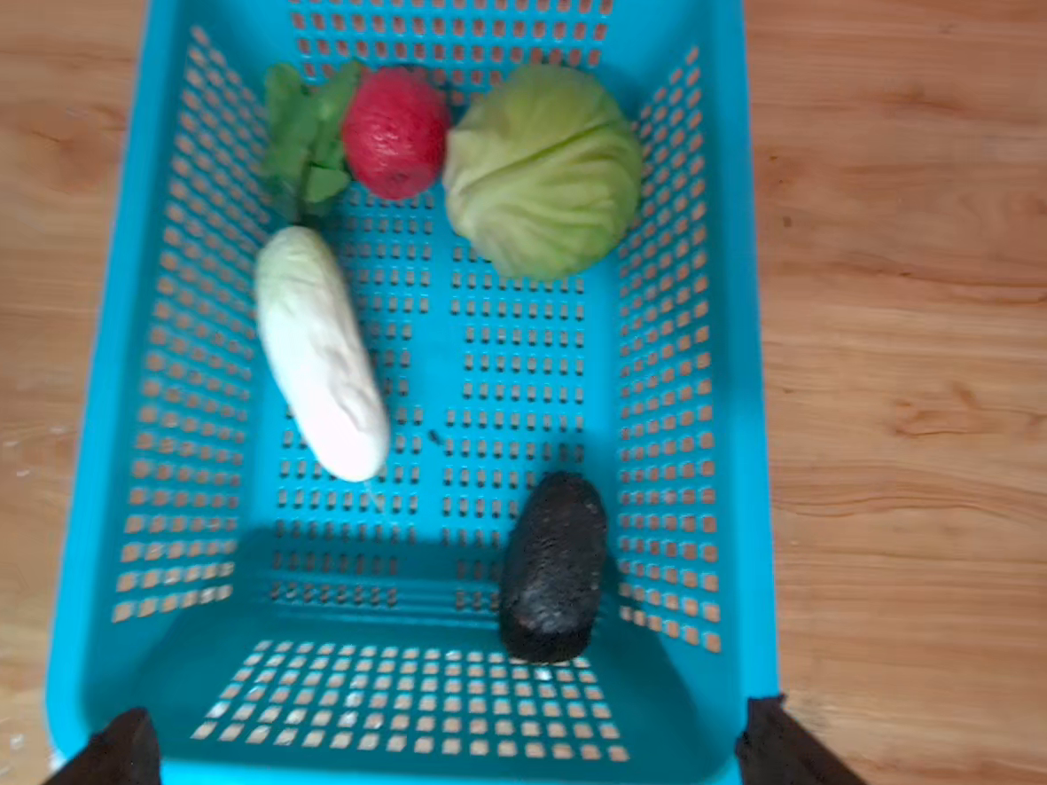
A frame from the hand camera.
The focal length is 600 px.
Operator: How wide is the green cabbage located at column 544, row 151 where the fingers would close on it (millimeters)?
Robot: 93 millimeters.
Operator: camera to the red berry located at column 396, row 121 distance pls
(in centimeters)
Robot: 30.9 centimeters.
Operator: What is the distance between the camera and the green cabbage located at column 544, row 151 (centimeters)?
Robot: 27.4 centimeters.
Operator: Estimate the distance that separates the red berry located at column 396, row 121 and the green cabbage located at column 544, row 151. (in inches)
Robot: 3.3 inches.
